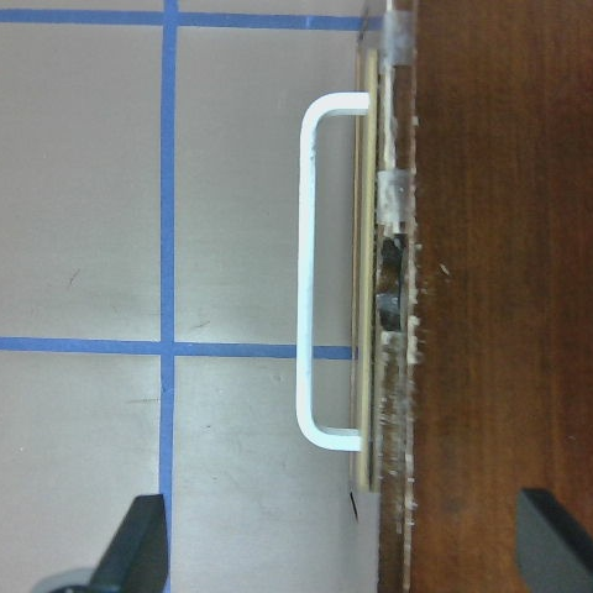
> how much to nudge the hand left or right for the white bent handle
Measure in cm.
0.9 right
> how far do the fingers have to go forward to get to the white bent handle
Measure in cm.
12.0
